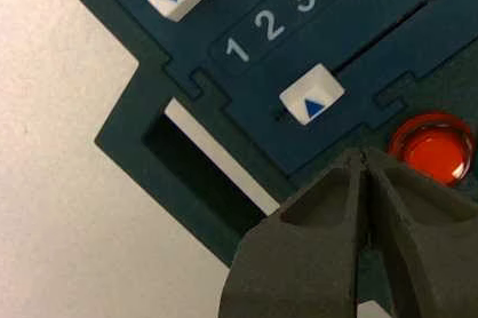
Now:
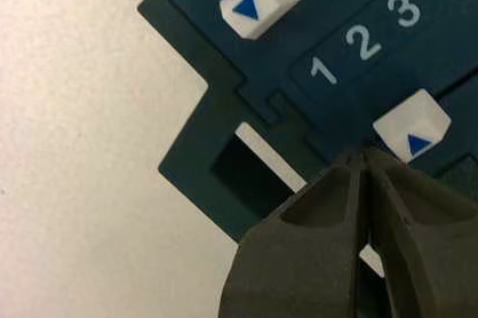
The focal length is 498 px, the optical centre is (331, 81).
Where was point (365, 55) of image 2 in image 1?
[271, 36]
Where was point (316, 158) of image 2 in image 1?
[232, 127]
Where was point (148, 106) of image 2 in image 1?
[92, 104]
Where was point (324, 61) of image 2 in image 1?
[237, 41]
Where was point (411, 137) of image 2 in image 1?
[307, 102]
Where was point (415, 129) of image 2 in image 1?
[310, 94]
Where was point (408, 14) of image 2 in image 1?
[305, 1]
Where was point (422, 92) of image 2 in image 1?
[319, 66]
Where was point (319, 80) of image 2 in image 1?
[234, 58]
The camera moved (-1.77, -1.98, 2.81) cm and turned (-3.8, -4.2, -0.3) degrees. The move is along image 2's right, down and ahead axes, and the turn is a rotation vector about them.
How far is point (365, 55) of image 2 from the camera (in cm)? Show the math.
In image 1: (271, 36)
Lens distortion: small
With the camera's turn undone = (271, 36) rotated by (3.8, 4.2, 0.3) degrees = (308, 3)
Parallax in x = 308 − 365 = -57 px
Pixels from centre = 308 − 331 = -23 px
Depth = (focal length × move right − pixels from centre × move ahead) ÷ parallax = (498 × (-1.77) − (-23) × 2.81) ÷ (-57) = (-881.46 − (-64.63)) ÷ (-57) = -816.83 ÷ (-57) = 14.3 cm
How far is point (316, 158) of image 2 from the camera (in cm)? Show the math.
In image 1: (232, 127)
Lens distortion: small
With the camera's turn undone = (232, 127) rotated by (3.8, 4.2, 0.3) degrees = (270, 93)
Parallax in y = 93 − 158 = -65 px
Pixels from centre = 93 − 81 = 12 px
Depth = (focal length × move down − pixels from centre × move ahead) ÷ parallax = (498 × (-1.98) − 12 × 2.81) ÷ (-65) = (-986.04 − 33.72) ÷ (-65) = -1019.76 ÷ (-65) = 15.7 cm
